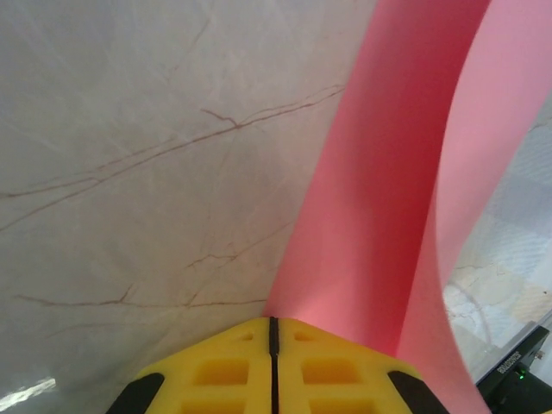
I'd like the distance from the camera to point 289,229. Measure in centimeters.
Approximately 8.2 centimeters
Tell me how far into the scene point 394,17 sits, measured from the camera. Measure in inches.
Approximately 2.9 inches
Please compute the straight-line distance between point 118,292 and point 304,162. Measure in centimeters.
Approximately 4.6 centimeters
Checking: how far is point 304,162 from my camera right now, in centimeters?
Approximately 7.6 centimeters
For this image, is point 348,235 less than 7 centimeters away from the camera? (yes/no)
No
